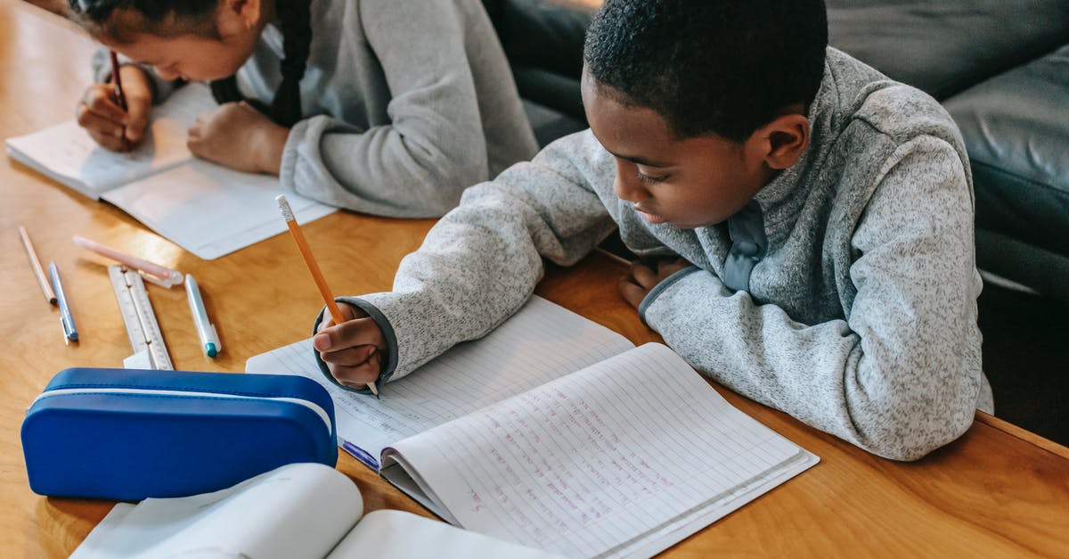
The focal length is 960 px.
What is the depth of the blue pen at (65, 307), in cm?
95.0
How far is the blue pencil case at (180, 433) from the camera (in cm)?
67.1
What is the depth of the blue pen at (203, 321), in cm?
91.1
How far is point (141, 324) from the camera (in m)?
0.93
